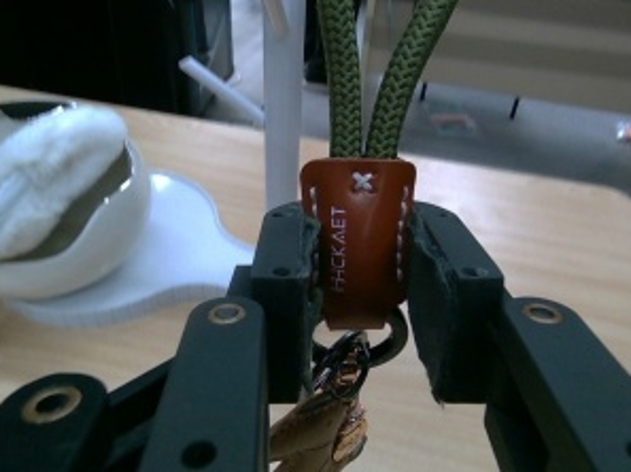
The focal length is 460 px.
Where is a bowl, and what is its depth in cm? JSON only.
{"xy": [88, 245], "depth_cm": 26.4}
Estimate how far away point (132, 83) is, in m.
1.49
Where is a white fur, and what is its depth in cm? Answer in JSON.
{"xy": [49, 160], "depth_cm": 24.0}
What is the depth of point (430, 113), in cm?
206.2
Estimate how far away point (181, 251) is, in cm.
34.6
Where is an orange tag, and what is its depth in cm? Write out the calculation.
Pixel: (355, 190)
Edge pixels: (357, 158), (357, 328)
Apparent size = 328 - 158 = 170 px
Real size: about 3.5 cm
Depth = focal length * real size / apparent size = 460 * 3.5 / 170 = 9.5 cm
